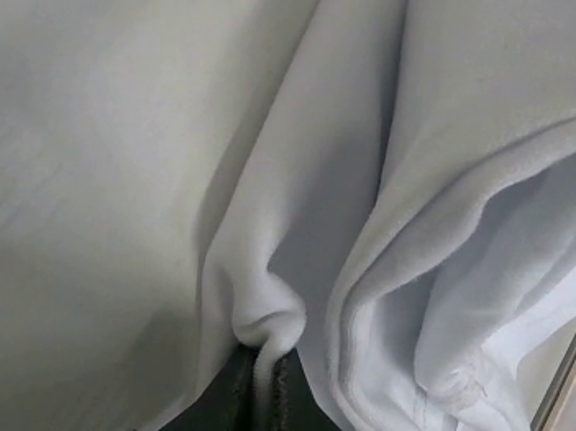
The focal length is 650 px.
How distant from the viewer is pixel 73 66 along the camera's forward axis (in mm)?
108

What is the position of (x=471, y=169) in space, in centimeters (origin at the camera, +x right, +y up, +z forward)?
(2.6, 0.6, 9.2)

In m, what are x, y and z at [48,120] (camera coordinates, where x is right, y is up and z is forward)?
(-0.039, 0.015, 0.106)

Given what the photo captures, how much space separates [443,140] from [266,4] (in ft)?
0.190

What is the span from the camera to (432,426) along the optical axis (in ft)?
0.624

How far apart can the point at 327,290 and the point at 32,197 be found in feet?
0.229

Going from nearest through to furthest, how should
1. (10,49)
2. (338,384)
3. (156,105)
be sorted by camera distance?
(10,49) < (156,105) < (338,384)

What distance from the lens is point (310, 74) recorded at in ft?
0.461

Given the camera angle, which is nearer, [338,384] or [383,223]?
[383,223]

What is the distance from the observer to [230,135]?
0.452 ft

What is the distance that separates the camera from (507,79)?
9.7 cm

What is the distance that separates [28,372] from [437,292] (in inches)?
3.63

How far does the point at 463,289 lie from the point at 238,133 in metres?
0.061

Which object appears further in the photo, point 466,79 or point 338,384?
point 338,384

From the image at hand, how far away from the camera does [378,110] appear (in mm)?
152

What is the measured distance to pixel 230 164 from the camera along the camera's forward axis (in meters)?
0.140

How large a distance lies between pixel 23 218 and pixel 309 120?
2.44 inches

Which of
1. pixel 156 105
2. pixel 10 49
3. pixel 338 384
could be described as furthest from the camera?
pixel 338 384

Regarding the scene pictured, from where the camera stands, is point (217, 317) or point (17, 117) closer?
point (17, 117)

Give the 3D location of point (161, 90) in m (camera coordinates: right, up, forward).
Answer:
(-0.023, 0.023, 0.122)

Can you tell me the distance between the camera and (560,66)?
0.094 m

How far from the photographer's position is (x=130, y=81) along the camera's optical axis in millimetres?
117

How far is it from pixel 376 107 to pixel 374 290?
2.06 inches
